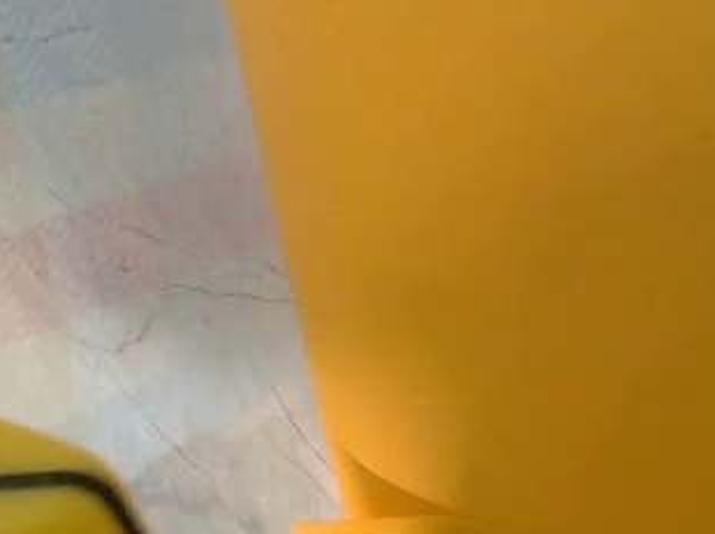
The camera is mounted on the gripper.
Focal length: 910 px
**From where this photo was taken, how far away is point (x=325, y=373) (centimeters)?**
About 9.7 cm from the camera.

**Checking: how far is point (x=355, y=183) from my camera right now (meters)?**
The depth is 0.081 m.

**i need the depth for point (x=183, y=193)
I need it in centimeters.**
I'd estimate 10.8 cm.

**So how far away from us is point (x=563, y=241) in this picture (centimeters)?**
The camera is 6.4 cm from point (x=563, y=241).

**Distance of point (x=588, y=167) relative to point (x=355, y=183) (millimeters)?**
Somewhere around 26 mm.

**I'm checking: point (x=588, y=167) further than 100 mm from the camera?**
no

